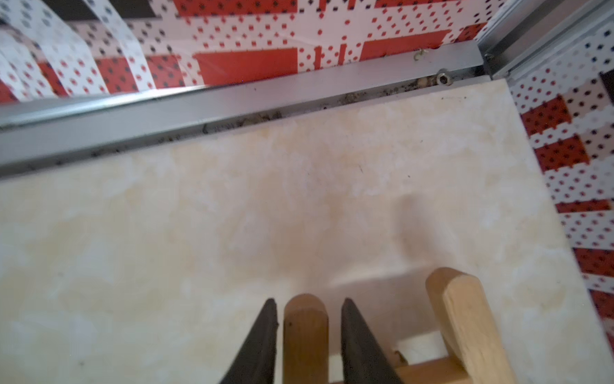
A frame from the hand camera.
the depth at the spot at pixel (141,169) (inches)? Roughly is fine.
6
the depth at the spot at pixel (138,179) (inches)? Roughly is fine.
6
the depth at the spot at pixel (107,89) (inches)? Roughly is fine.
6
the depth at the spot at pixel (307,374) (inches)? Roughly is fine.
4
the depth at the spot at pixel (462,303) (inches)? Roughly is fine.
4
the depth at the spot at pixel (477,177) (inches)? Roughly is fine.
6
